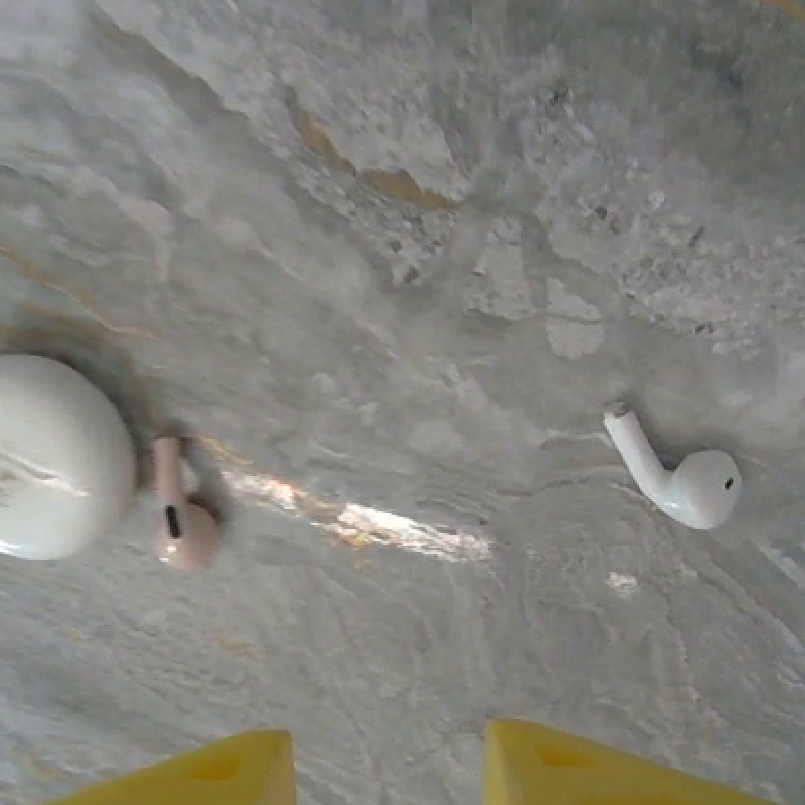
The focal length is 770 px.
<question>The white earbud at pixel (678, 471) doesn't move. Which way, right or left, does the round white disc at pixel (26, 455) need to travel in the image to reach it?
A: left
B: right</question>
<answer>B</answer>
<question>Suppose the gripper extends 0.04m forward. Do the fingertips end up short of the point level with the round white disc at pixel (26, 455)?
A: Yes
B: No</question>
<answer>A</answer>
